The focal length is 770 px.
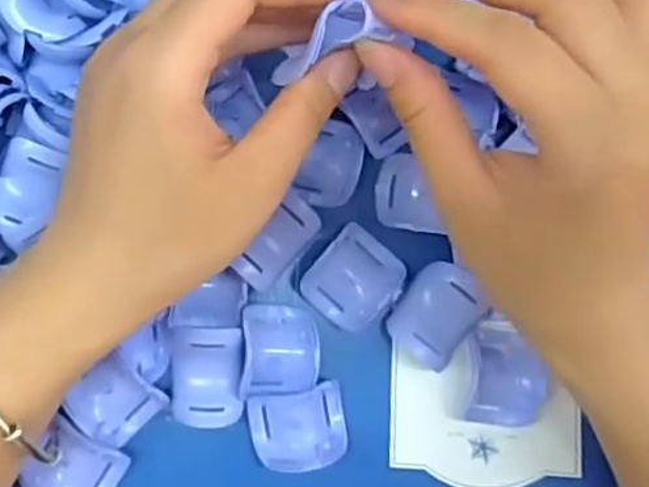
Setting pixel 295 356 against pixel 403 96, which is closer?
pixel 403 96

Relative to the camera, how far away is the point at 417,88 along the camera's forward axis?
0.24 meters

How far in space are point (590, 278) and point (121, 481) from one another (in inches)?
7.57

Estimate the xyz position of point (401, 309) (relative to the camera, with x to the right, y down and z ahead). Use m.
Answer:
(0.030, 0.026, 0.330)

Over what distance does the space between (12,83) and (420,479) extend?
0.754 ft

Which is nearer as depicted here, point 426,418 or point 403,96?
point 403,96

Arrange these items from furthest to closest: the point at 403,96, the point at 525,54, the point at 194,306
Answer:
the point at 194,306 → the point at 403,96 → the point at 525,54

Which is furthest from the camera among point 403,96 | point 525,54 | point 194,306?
point 194,306

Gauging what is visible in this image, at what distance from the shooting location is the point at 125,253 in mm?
228

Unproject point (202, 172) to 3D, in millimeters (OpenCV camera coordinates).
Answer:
(-36, -21, 222)

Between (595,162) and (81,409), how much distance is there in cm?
20.4

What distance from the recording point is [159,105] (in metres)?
0.21

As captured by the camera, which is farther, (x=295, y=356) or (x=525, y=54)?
(x=295, y=356)

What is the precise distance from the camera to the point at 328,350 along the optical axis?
1.092ft

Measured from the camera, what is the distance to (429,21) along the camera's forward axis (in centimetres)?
22.0

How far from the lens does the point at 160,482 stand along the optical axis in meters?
0.32

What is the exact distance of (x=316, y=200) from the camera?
0.33 meters

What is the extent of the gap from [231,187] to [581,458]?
0.672 feet

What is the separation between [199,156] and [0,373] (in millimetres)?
93

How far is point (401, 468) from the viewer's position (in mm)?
334

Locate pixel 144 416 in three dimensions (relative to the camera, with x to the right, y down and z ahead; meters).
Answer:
(-0.074, 0.070, 0.313)

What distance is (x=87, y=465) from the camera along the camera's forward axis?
12.08 inches

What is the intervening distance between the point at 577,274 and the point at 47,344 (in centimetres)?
16.1
